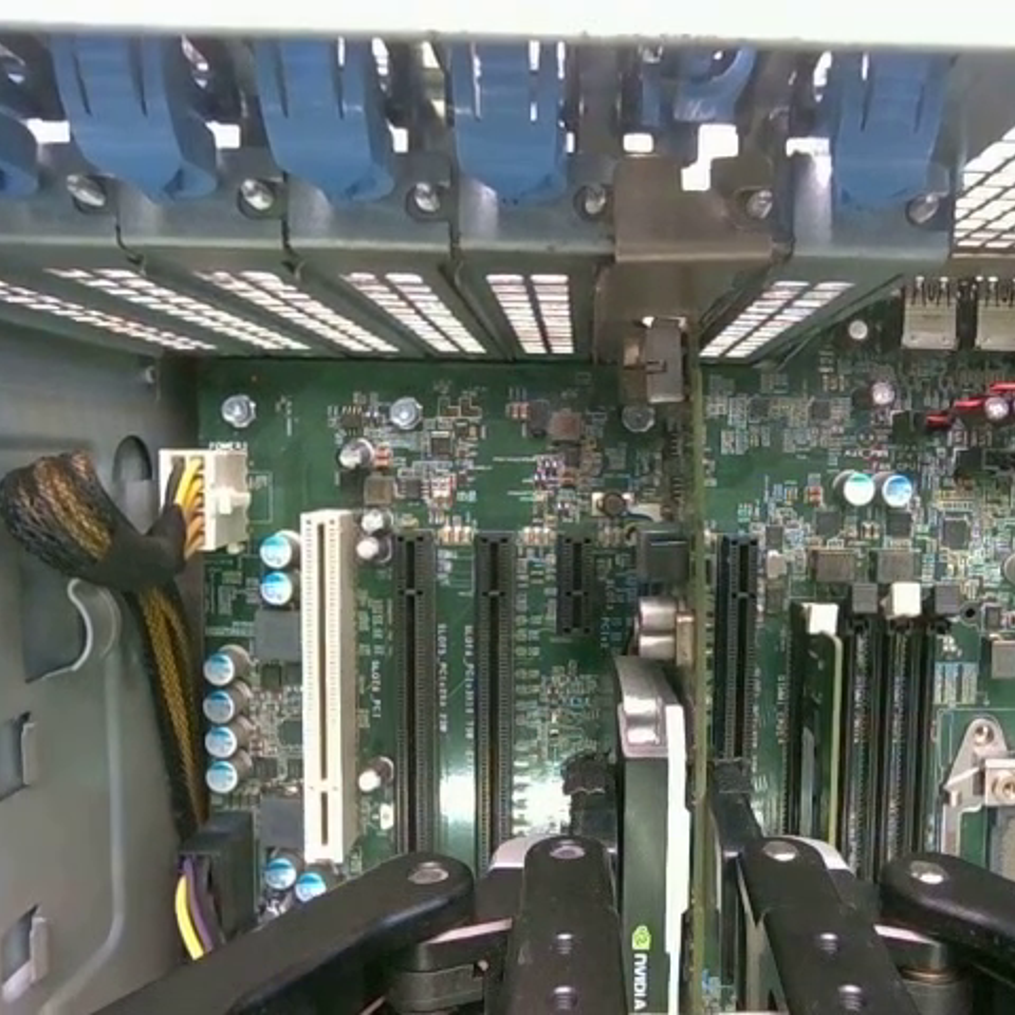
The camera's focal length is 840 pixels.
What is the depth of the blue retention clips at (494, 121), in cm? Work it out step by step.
True size ≈ 1.1 cm
Endpoints: (453, 121), (561, 121)
Size in the image = 561 - 453 = 108 px
Depth = focal length * true size / size in the image = 840 * 1.1 / 108 = 8.6 cm
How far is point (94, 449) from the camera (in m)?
0.176
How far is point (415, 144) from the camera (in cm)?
9.7
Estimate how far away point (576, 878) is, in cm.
9.9
